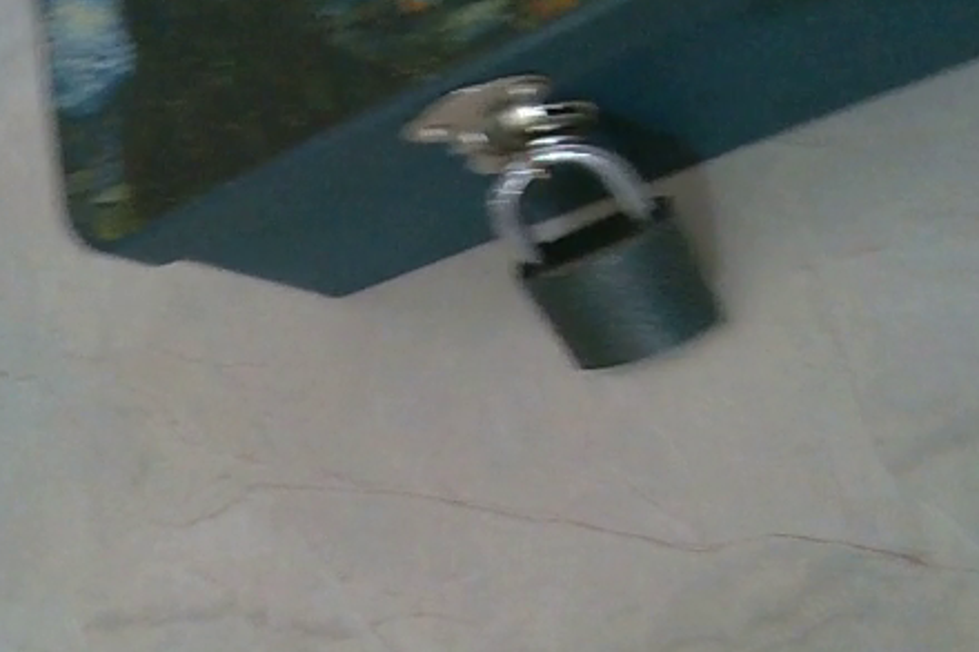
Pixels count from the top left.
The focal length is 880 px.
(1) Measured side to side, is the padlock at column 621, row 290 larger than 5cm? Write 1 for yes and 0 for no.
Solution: 0
